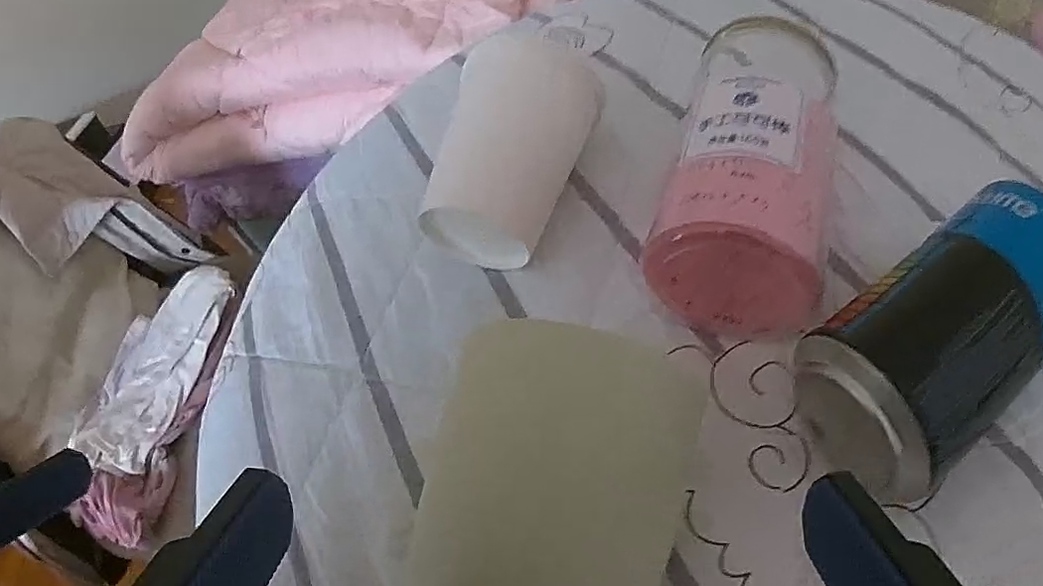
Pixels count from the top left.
In the real world, how wide is the white cup seen at <524, 117>?
0.059m
How long do you think the white cup seen at <524, 117> is?
0.108m
checking depth order, the pink jar seen at <734, 252> or the white cup seen at <524, 117> nearer the camera?
the pink jar
